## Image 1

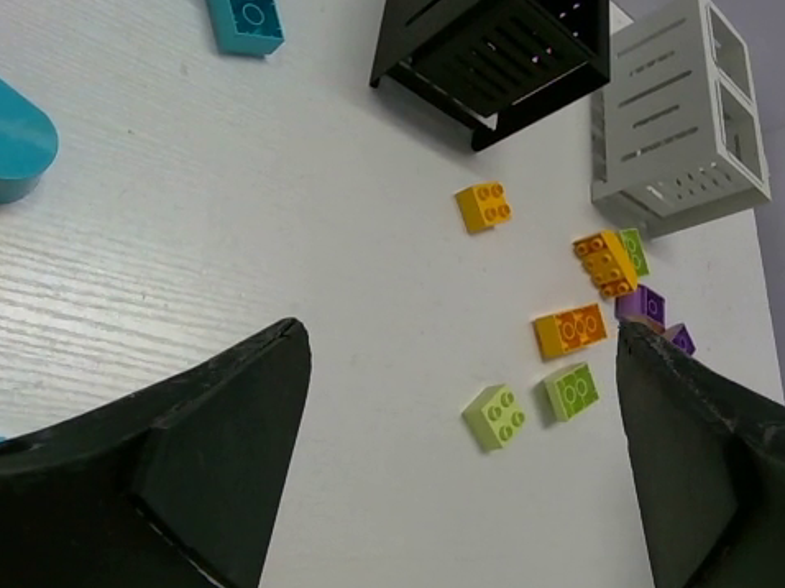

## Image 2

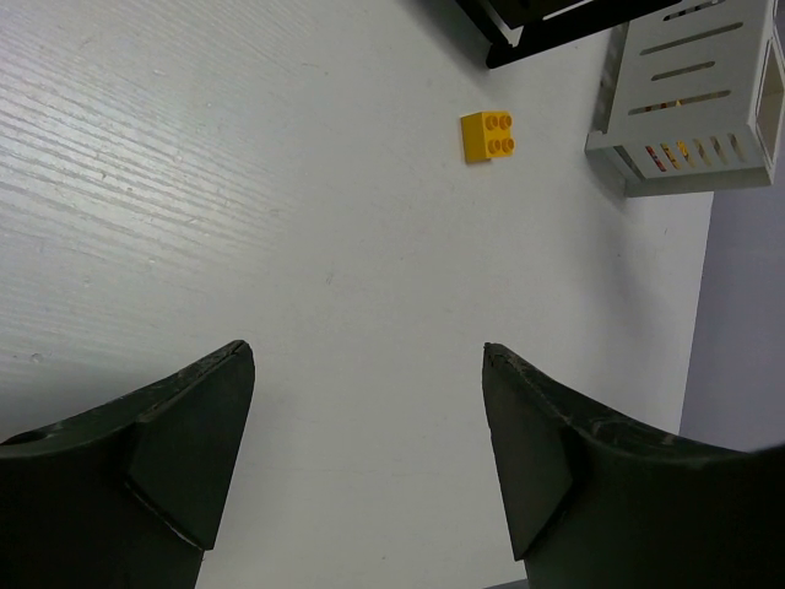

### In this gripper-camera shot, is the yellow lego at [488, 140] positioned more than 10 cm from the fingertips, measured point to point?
yes

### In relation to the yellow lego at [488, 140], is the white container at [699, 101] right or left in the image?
right

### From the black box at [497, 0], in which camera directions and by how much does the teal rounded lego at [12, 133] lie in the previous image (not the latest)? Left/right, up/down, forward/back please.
20.2 cm to the left / 10.2 cm down / 11.8 cm back

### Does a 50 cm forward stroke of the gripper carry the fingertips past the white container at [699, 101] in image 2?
yes

